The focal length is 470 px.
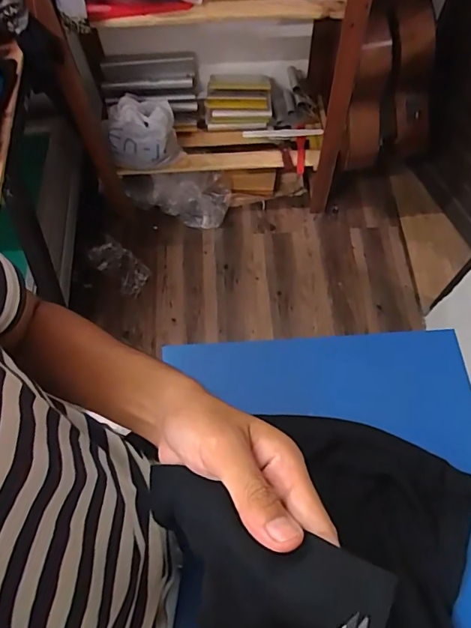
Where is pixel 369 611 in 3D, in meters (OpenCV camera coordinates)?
(0.057, 0.126, 0.199)

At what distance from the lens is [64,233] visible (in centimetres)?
173.5

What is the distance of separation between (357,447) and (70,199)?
140.9 cm

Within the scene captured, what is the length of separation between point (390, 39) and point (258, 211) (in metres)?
0.768

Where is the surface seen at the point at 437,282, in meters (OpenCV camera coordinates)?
(0.730, -0.112, 1.697)

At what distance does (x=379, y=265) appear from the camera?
5.792 ft

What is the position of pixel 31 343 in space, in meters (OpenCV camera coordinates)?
(-0.185, 0.027, 0.428)

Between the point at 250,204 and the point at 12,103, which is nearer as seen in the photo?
the point at 12,103

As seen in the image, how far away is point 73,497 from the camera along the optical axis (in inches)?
13.61

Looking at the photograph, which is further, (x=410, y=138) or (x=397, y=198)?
(x=397, y=198)

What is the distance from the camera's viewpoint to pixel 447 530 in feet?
2.065

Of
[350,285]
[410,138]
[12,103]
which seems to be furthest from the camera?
[350,285]

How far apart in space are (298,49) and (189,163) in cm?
52.6

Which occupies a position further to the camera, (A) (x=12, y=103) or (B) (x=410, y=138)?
(B) (x=410, y=138)

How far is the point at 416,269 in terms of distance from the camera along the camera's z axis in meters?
1.730

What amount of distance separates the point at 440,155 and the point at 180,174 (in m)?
0.936

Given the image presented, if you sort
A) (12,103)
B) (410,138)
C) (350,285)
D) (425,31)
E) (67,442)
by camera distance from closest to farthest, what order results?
(67,442) < (12,103) < (425,31) < (410,138) < (350,285)

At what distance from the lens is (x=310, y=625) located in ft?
0.684

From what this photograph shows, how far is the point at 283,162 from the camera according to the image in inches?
63.91

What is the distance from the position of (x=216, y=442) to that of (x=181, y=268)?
154.9 centimetres

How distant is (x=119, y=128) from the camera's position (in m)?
1.500

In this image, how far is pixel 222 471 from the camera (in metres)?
0.235

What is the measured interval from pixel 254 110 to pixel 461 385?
122.9cm
